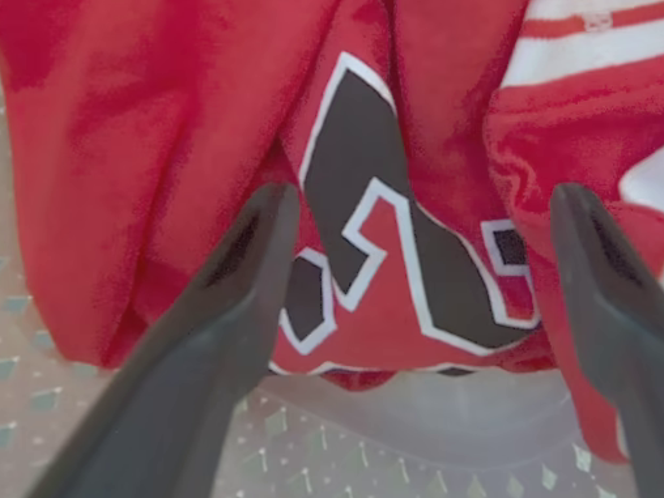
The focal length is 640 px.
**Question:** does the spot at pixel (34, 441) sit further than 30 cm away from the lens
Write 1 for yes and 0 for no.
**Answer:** 0

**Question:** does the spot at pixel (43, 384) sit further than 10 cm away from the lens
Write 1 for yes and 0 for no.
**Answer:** 1

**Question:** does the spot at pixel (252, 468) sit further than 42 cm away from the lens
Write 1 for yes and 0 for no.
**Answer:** 0

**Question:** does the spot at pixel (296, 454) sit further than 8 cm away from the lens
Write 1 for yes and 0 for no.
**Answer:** 1

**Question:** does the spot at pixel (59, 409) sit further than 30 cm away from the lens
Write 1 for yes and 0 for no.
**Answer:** 0

